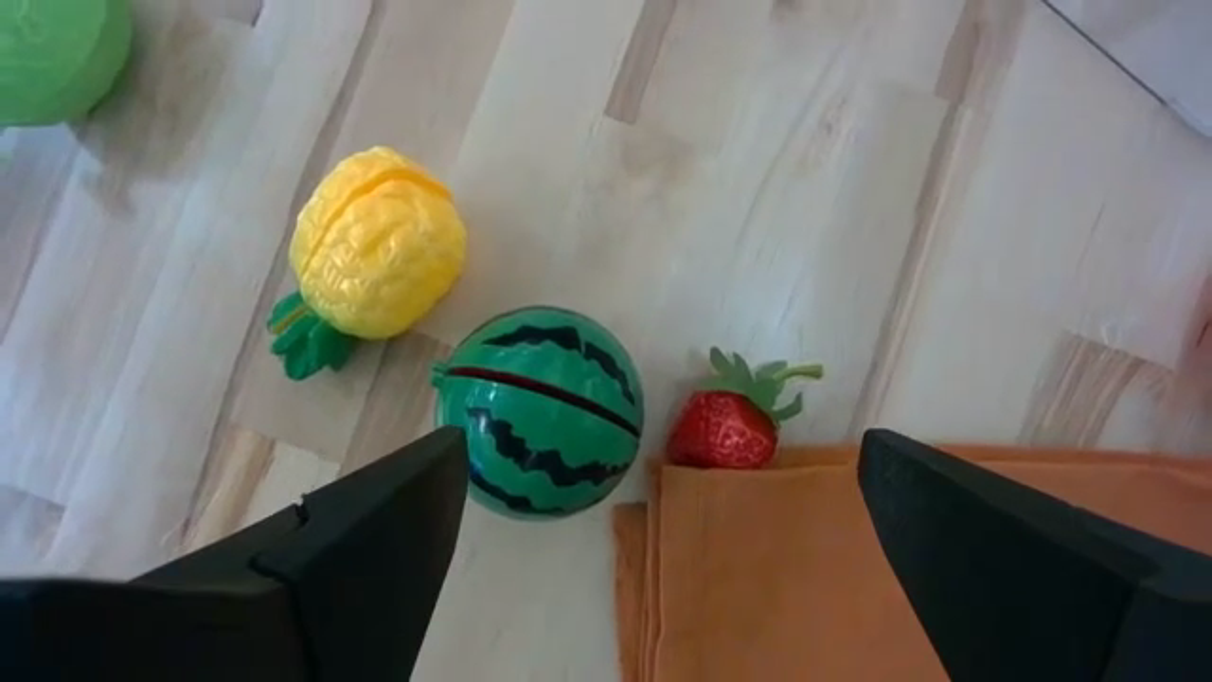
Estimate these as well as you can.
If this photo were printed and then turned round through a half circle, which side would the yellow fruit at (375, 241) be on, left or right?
Right.

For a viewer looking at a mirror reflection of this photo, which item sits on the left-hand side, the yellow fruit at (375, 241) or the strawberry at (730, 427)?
The strawberry.

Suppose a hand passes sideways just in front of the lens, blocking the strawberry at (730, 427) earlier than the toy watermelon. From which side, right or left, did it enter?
Right.

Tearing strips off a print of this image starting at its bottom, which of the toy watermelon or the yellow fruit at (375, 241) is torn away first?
The toy watermelon.

